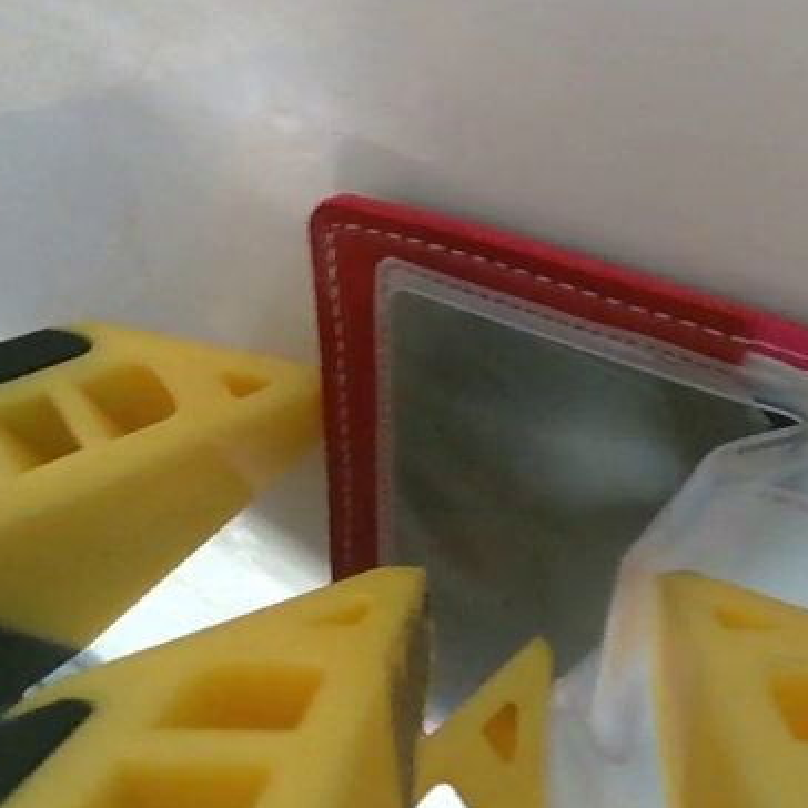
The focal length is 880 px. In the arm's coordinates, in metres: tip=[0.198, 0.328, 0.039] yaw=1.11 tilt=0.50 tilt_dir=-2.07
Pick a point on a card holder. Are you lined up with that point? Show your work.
Card holder: pixel (351, 431)
Where the gripper would land: (622, 496)
Offset right in the picture ≈ -0.045 m
Offset up in the picture ≈ -0.006 m (measured in the arm's xy plane; from this camera angle, the point appears above the landing spot)
Picture right, in the arm's axes = (cos(yaw), sin(yaw)) = (cos(1.11), sin(1.11)) = (0.445, 0.896)
Picture up, in the arm's axes = (-sin(yaw), cos(yaw)) = (-0.896, 0.445)
Move = offset right × picture right + offset up × picture up = -0.045 × (0.445, 0.896) + (-0.006) × (-0.896, 0.445) = (-0.015, -0.043) m
Target = tip + move = (0.198, 0.328) + (-0.015, -0.043) = (0.183, 0.285) m
Distance to move = √((-0.015)² + (-0.043)²) = 0.046 m
Lined up (within 0.02 m)? 0.046 ≥ 0.02, so no
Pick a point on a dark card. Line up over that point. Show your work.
Dark card: pixel (491, 453)
Where the gripper would land: (622, 496)
Offset right in the picture ≈ -0.020 m
Offset up in the picture ≈ -0.001 m
Picture right, in the arm's axes = (cos(yaw), sin(yaw)) = (cos(1.11), sin(1.11)) = (0.445, 0.896)
Picture up, in the arm's axes = (-sin(yaw), cos(yaw)) = (-0.896, 0.445)
Move = offset right × picture right + offset up × picture up = -0.020 × (0.445, 0.896) + (-0.001) × (-0.896, 0.445) = (-0.008, -0.018) m
Target = tip + move = (0.198, 0.328) + (-0.008, -0.018) = (0.190, 0.310) m
Distance to move = √((-0.008)² + (-0.018)²) = 0.01970 m
Lined up already (within 0.02 m)? 0.01970 < 0.02, so yes
